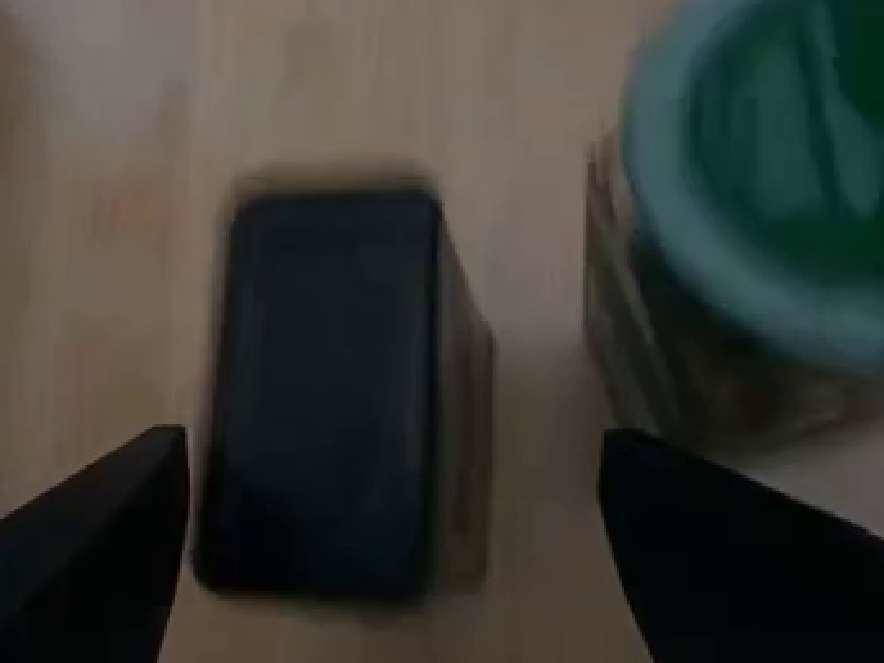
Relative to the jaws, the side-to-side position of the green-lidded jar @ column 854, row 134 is 3.6 cm right.
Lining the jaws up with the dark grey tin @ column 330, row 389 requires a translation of 0.9 cm left and 1.4 cm up.
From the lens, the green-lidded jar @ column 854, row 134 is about 7.1 cm away.
